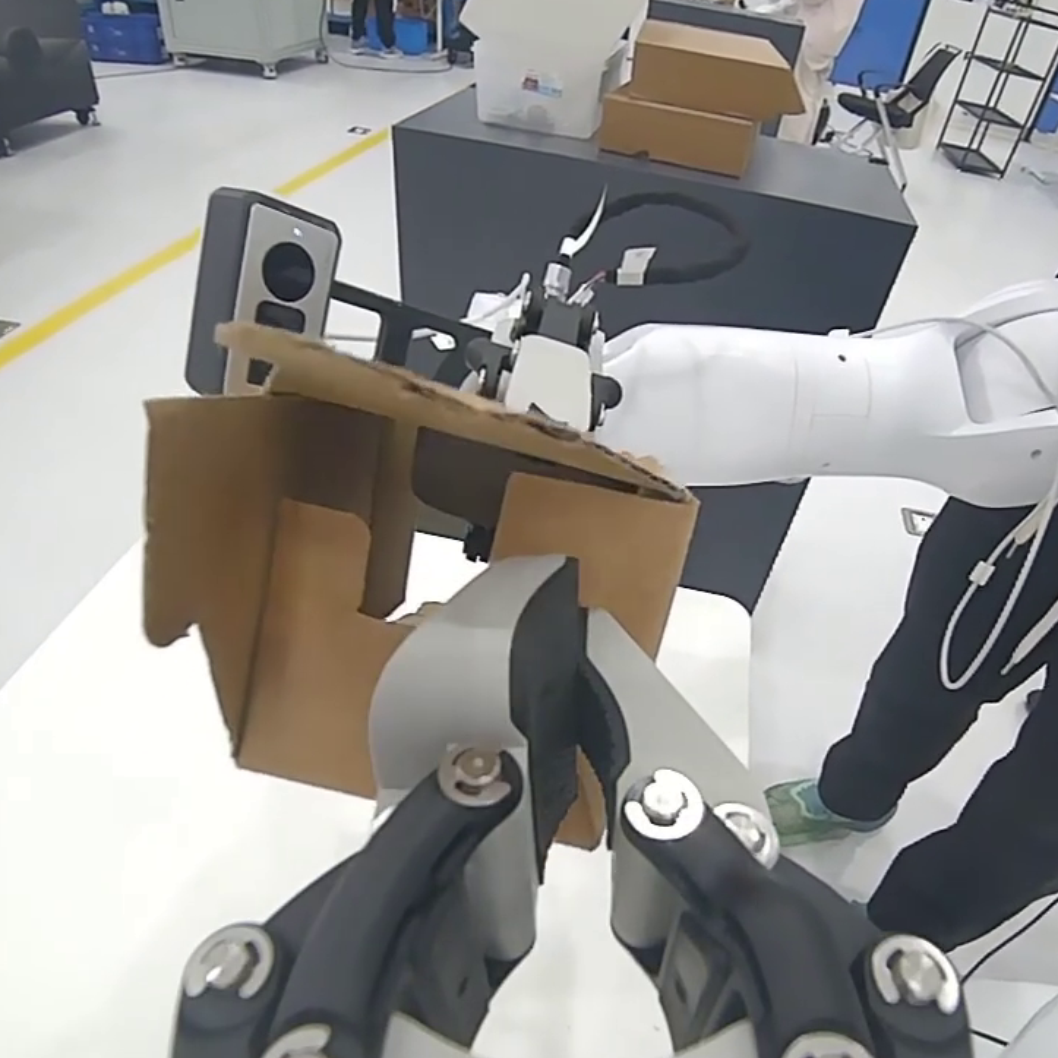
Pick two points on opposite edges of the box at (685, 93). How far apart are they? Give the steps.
True span ≈ 21.5 cm
Edges: (627, 82), (782, 114)
Apparent span = √((782 - 627)² + (114 - 82)²) = 158 px
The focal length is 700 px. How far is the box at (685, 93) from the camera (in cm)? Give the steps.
Depth = focal length × true span / apparent span = 700 × 21.5 / 158 = 95.3 cm
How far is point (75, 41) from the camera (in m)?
3.405
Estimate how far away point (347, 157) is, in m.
3.689
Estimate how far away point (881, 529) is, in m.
1.986
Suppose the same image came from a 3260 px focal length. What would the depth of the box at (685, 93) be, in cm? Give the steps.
Depth = focal length × true span / apparent span = 3260 × 21.5 / 158 = 443.6 cm
